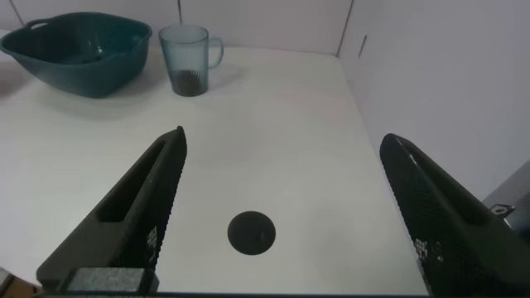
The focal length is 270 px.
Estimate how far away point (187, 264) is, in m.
0.294
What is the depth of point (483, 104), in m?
0.252
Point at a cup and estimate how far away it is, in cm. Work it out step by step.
Position in the image: (190, 59)
Opposite edges: (191, 26), (191, 96)
Apparent size = 96 - 26 = 70 px
True size: about 12.8 cm
Distance from the camera = focal length * true size / apparent size = 270 * 12.8 / 70 = 49.4 cm
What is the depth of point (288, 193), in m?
0.374
